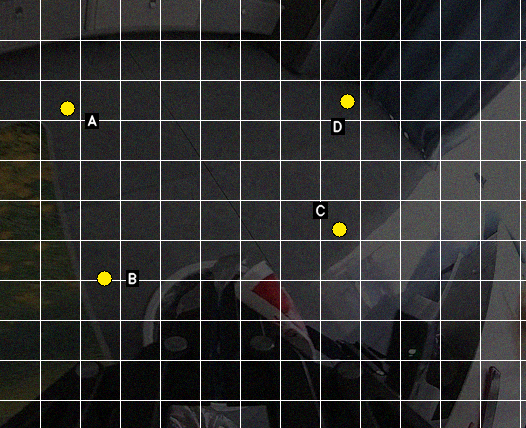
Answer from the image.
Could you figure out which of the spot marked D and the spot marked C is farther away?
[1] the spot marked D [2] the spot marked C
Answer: 1
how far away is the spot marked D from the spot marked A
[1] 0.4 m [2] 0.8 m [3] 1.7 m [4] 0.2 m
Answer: 3
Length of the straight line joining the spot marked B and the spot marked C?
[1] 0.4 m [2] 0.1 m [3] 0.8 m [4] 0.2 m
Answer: 3
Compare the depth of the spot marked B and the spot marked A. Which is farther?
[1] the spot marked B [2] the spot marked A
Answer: 2
